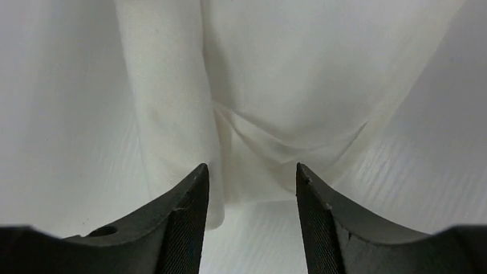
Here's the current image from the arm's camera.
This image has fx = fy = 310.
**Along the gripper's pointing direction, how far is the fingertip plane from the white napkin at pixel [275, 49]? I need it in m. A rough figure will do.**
Approx. 0.06 m.

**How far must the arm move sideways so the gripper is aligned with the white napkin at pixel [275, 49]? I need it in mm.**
From here, 13 mm to the right.

